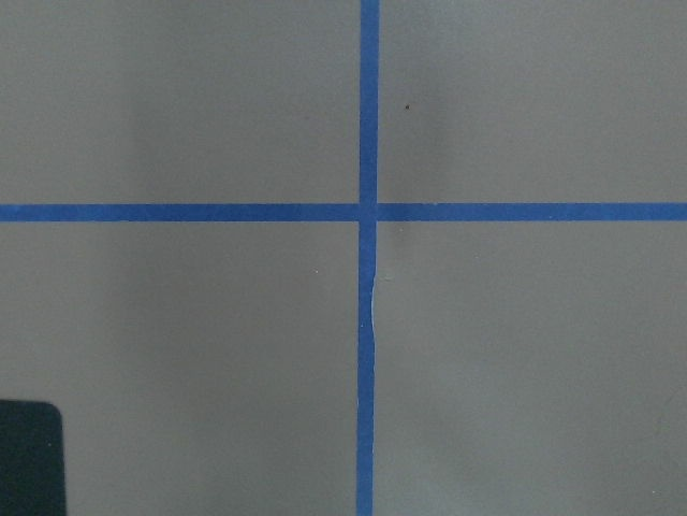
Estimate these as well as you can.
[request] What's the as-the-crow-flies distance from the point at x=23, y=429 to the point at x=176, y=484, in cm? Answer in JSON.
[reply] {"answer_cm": 10.0}
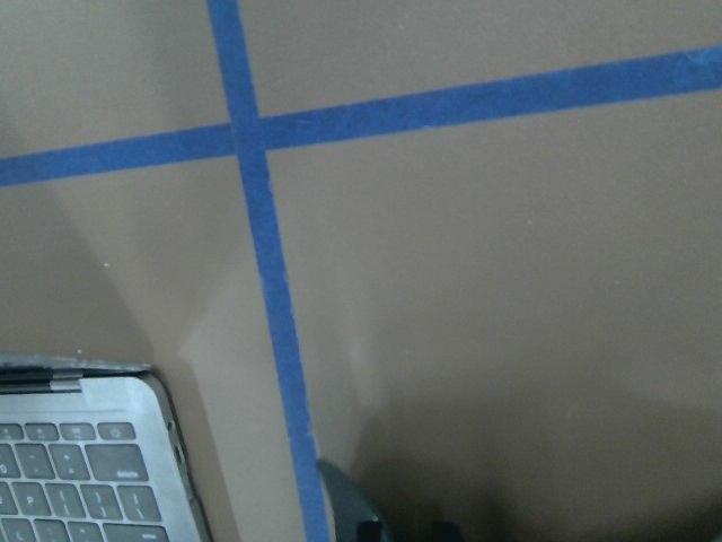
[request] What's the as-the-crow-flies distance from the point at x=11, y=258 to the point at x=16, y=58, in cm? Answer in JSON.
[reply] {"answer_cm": 7.5}
